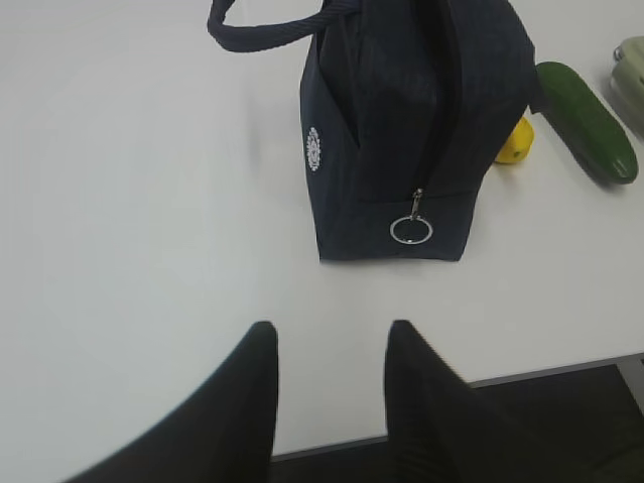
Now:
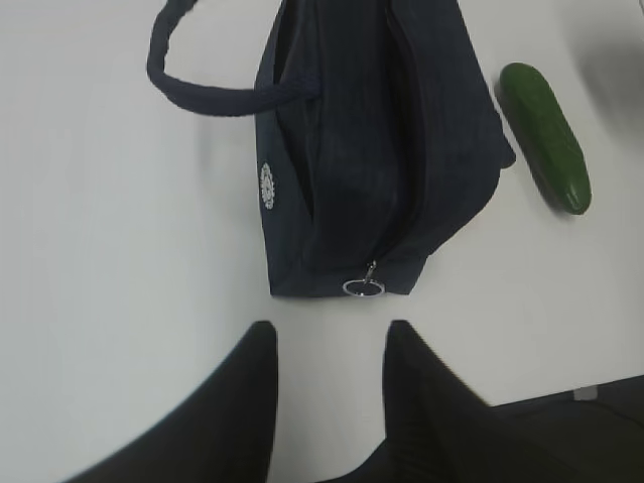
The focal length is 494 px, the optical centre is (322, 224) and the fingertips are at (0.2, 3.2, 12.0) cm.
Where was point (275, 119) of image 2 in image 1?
[318, 72]
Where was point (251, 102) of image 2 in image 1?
[295, 30]
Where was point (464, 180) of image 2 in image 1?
[500, 81]
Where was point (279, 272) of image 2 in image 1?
[326, 226]
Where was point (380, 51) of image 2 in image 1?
out of view
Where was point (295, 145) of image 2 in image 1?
[338, 85]
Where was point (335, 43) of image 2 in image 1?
out of view
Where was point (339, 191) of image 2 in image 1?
[381, 92]
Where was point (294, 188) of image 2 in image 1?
[339, 125]
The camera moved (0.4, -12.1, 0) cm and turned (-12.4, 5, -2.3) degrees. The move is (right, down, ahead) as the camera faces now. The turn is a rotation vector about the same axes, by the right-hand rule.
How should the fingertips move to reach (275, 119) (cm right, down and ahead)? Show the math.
Match in image 1: (318, 72)
Lens distortion: small
With the camera's turn undone = (318, 72) rotated by (12.4, -5, 2.3) degrees = (281, -57)
Disparity in y = -57 - 119 = -176 px
Pixels from centre = -57 - 224 = -281 px
Depth = (focal length * move down - pixels from centre * move ahead) / disparity = (494 * (-12.1) - (-281) * 0) / (-176) = (-5977.4 - 0) / (-176) = -5977.4 / (-176) = 34.0 cm
Right of the camera = (x - centre x) * depth / focal length = (275 - 322) * 34.0 / 494 = -3.2 cm
Down from the camera = (y - centre y) * depth / focal length = (119 - 224) * 34.0 / 494 = -7.2 cm
Offset = (right, down, depth) - fingertips = (-3.2, -7.2, 34.0) - (0.2, 3.2, 12.0) = (-3.4, -10.4, 22.0) cm
Between the fingers? no
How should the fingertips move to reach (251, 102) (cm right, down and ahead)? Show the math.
Match in image 1: (295, 30)
Lens distortion: small
With the camera's turn undone = (295, 30) rotated by (12.4, -5, 2.3) degrees = (257, -112)
Disparity in y = -112 - 102 = -214 px
Pixels from centre = -112 - 224 = -336 px
Depth = (focal length * move down - pixels from centre * move ahead) / disparity = (494 * (-12.1) - (-336) * 0) / (-214) = (-5977.4 - 0) / (-214) = -5977.4 / (-214) = 27.9 cm
Right of the camera = (x - centre x) * depth / focal length = (251 - 322) * 27.9 / 494 = -4.0 cm
Down from the camera = (y - centre y) * depth / focal length = (102 - 224) * 27.9 / 494 = -6.9 cm
Offset = (right, down, depth) - fingertips = (-4.0, -6.9, 27.9) - (0.2, 3.2, 12.0) = (-4.2, -10.1, 15.9) cm
Between the fingers? no
